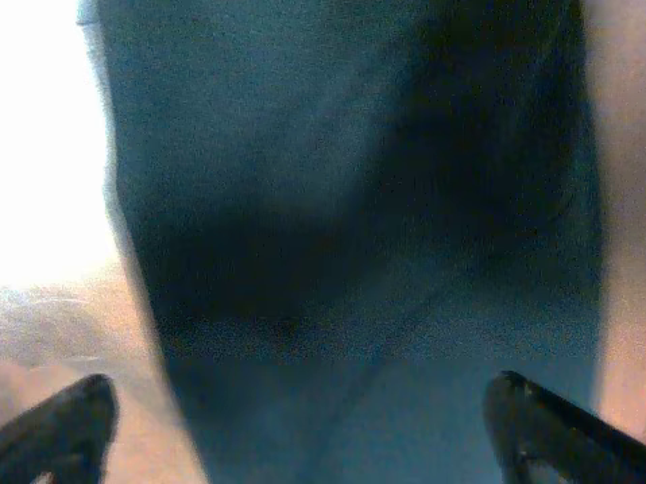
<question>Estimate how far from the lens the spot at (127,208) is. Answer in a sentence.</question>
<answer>In this image, the depth of the spot at (127,208) is roughly 4.3in.</answer>
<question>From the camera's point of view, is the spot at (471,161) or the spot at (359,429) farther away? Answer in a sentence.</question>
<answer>In terms of distance to the camera, between the spot at (359,429) and the spot at (471,161) the larger belongs to the spot at (359,429).</answer>
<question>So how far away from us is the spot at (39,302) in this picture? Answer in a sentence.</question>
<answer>The picture puts the spot at (39,302) at a depth of 4.5in.</answer>
